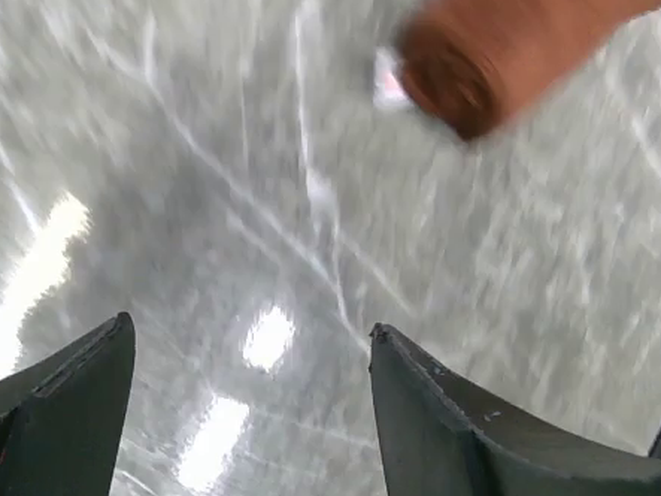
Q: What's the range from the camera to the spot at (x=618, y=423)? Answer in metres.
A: 0.359
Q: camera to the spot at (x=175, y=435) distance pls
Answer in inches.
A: 10.6
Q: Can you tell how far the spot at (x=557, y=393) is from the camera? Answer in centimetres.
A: 34.3
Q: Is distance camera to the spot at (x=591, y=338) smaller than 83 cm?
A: yes
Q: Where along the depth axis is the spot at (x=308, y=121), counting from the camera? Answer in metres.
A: 0.285
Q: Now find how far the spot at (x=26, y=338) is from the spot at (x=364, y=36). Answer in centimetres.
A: 21.4
